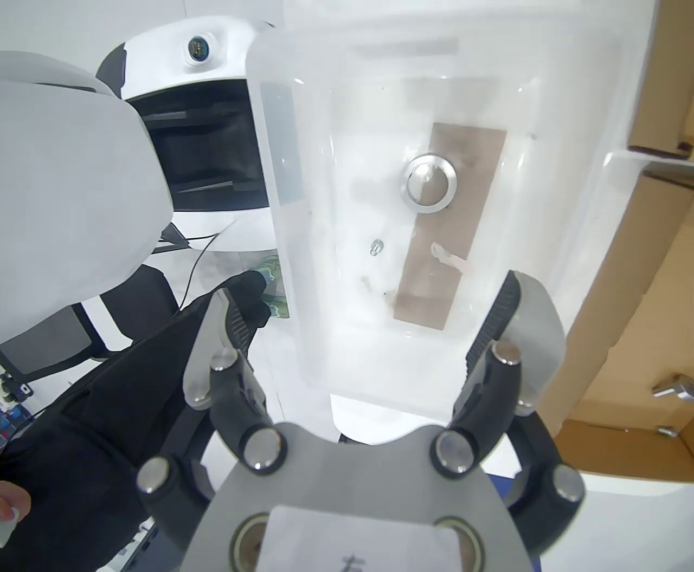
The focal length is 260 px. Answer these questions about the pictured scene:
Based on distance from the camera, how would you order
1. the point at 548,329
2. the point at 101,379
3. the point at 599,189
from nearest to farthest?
the point at 548,329 → the point at 599,189 → the point at 101,379

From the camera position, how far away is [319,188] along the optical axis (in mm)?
271

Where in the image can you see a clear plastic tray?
(282, 161)

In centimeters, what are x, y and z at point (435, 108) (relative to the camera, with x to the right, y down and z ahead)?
(6.5, -13.8, 21.3)

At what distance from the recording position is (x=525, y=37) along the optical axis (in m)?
0.18

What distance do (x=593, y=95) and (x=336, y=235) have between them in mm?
244

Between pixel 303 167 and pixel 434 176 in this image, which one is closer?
pixel 434 176

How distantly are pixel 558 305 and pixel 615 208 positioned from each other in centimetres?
10.4

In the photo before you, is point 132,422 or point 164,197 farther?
point 132,422

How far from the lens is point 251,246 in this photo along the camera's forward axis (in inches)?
31.24

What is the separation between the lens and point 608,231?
0.737ft

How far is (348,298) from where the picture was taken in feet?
1.08

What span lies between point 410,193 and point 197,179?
67.9 centimetres

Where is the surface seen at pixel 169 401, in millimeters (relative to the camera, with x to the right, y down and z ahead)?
(-414, 279, 536)

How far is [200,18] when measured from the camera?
538 mm

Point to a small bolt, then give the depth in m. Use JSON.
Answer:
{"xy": [377, 247], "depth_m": 0.287}

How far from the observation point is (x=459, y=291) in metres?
0.29

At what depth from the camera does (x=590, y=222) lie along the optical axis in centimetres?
22.5

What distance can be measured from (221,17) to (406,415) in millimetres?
912
